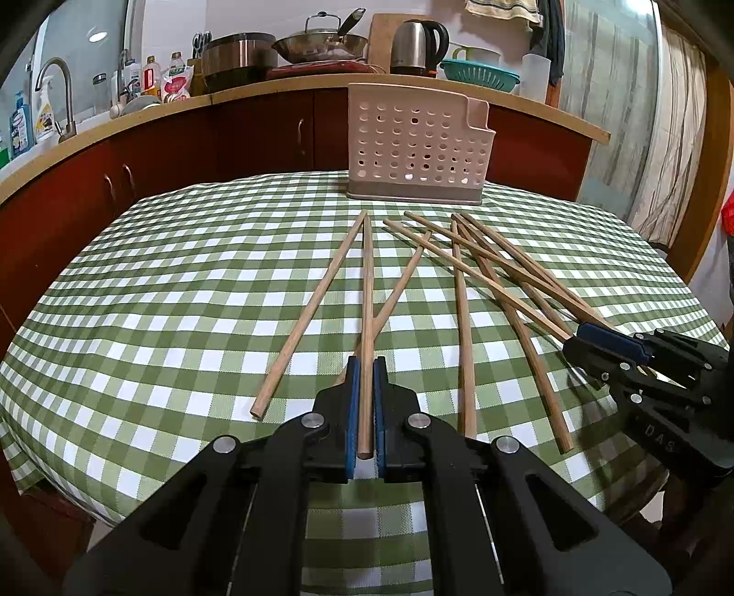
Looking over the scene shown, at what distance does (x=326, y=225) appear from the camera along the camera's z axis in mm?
279

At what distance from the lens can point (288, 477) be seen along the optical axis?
54 mm

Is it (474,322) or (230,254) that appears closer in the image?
(474,322)

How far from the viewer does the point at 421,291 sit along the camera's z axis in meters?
0.20

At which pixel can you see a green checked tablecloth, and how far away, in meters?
(184,298), 0.187 meters

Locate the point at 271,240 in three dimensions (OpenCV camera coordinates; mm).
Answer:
(-91, -53, 255)

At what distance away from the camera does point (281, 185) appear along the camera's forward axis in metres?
0.38

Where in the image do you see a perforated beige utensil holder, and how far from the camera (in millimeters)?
(415, 147), 294 millimeters

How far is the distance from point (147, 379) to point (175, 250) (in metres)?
0.17

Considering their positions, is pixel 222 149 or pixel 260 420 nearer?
pixel 260 420

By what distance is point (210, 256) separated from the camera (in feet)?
0.77

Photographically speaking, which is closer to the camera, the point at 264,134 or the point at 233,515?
the point at 233,515

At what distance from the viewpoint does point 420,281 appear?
0.703 feet

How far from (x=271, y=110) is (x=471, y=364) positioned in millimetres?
803

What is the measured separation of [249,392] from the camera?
0.14 meters

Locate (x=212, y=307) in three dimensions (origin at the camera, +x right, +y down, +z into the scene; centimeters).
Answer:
(-11.1, 0.9, 18.1)

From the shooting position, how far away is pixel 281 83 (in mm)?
566

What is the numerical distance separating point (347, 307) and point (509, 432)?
5.03 inches

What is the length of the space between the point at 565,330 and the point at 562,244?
0.17 meters
